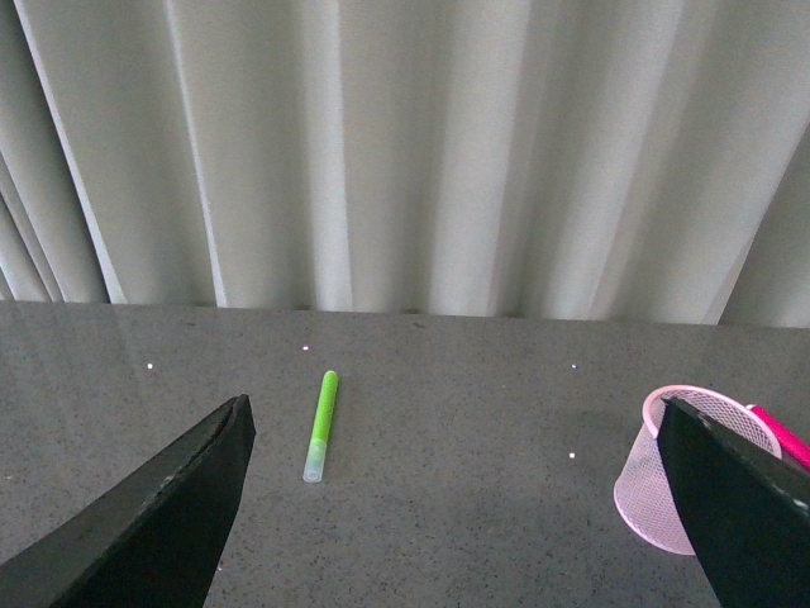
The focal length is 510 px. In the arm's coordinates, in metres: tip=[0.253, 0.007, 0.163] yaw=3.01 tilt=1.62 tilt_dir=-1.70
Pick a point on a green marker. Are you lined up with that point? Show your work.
Green marker: pixel (322, 426)
Where the gripper would land, going straight down: below the picture
Error right in the picture ≈ -0.078 m
Error up in the picture ≈ 0.289 m
Picture right, in the arm's axes = (cos(yaw), sin(yaw)) = (cos(3.01), sin(3.01)) = (-0.991, 0.131)
Picture up, in the arm's axes = (-sin(yaw), cos(yaw)) = (-0.131, -0.991)
Move = error right × picture right + error up × picture up = -0.078 × (-0.991, 0.131) + 0.289 × (-0.131, -0.991) = (0.039, -0.297) m
New position = tip + move = (0.253, 0.007) + (0.039, -0.297) = (0.292, -0.290) m
Distance to move = √(0.039² + (-0.297)²) = 0.300 m
Lined up (within 0.02 m)? 0.300 ≥ 0.02, so no
